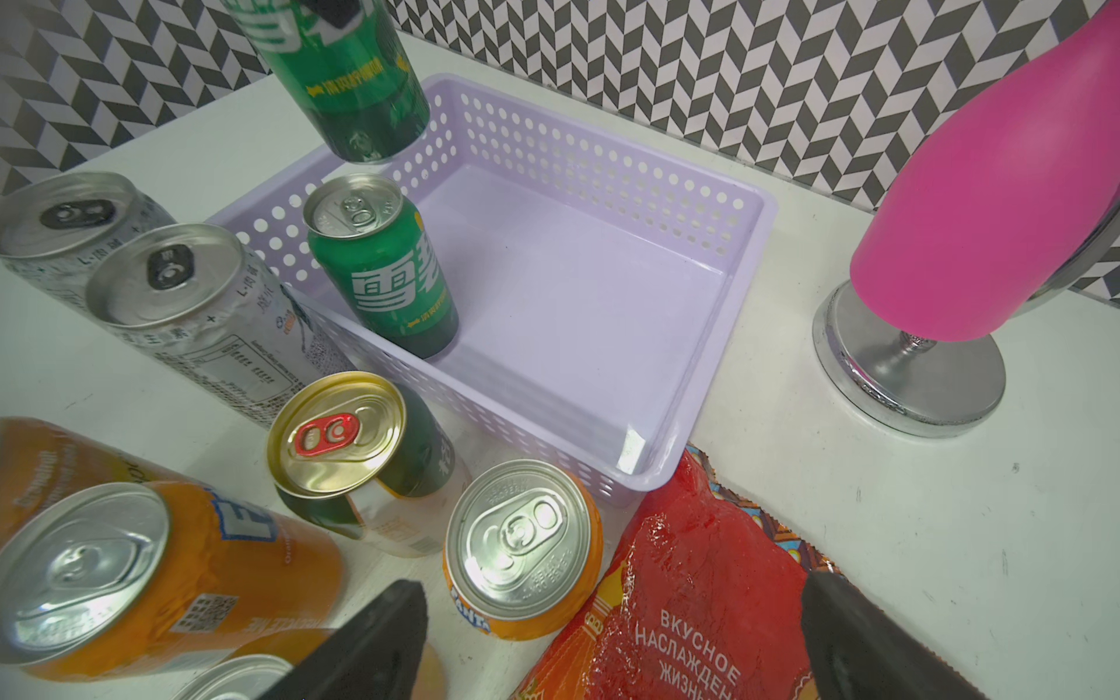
[INFO] distance from the green can near (367, 239) to the orange can near (149, 577) (centimetres): 16.4
[INFO] grip width for the green can near (367, 239) (centimetres): 6.2
[INFO] depth at the lilac basket (centimetres): 37.6
